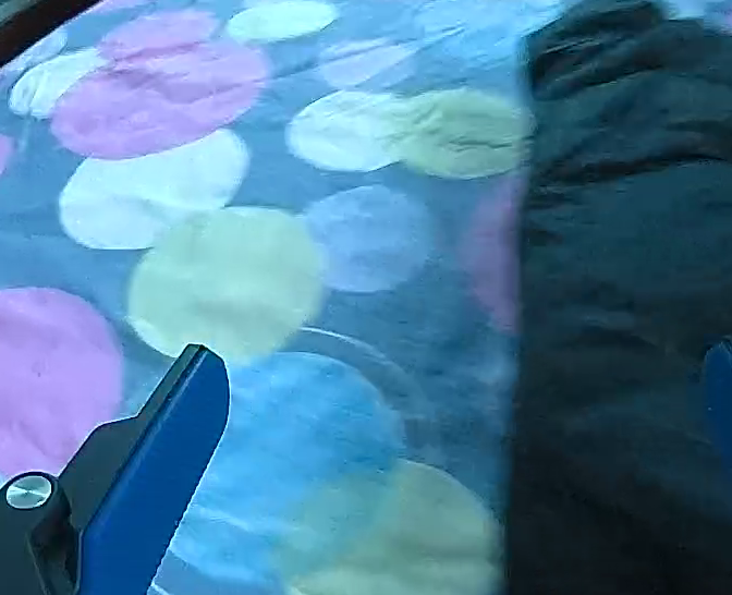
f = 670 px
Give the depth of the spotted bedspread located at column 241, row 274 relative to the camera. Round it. Looks like 13 in.
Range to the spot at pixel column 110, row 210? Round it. The depth is 15 in.
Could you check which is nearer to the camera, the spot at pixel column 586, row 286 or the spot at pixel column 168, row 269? Pretty sure it's the spot at pixel column 586, row 286.
